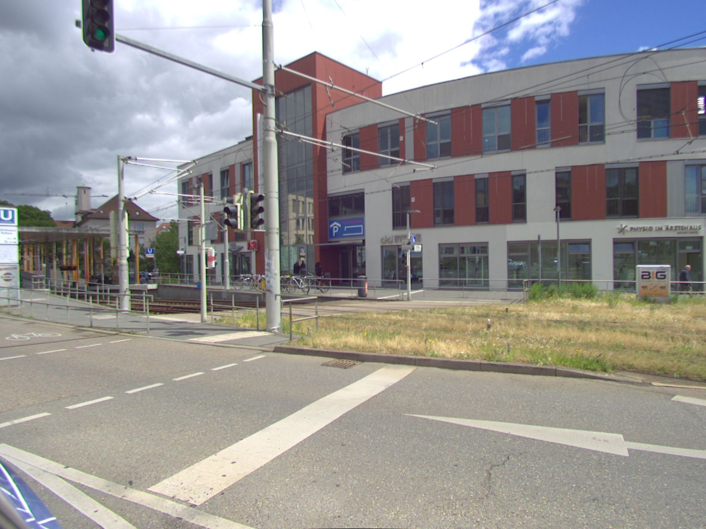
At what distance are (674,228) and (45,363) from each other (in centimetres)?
2669

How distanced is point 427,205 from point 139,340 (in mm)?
20167

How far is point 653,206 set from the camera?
22738 mm

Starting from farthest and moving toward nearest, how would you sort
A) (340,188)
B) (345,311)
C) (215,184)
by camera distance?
(215,184) → (340,188) → (345,311)

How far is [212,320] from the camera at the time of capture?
14446mm

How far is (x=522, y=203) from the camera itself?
24.7 meters

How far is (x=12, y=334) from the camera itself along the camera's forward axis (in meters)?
11.4

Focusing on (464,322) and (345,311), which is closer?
(464,322)

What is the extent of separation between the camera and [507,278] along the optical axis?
2494cm

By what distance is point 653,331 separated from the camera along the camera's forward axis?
942 centimetres

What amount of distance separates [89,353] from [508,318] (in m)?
10.2

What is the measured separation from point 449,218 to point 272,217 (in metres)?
17.7

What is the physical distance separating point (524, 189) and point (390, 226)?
837 cm

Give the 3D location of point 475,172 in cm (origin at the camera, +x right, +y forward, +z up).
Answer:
(713, 2558, 523)

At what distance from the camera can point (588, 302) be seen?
16.9 meters

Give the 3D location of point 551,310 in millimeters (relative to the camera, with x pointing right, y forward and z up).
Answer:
(6742, 14840, -1512)

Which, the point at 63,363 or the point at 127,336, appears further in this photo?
the point at 127,336

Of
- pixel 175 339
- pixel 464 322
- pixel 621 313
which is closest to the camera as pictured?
pixel 175 339

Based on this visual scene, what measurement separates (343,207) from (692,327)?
23.3m

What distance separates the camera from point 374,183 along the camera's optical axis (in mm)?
29134

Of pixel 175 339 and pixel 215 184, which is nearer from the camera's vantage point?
pixel 175 339

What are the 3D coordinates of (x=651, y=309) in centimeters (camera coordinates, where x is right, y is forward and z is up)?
(985, 1435, -143)

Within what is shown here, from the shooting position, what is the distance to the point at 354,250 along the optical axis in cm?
3195
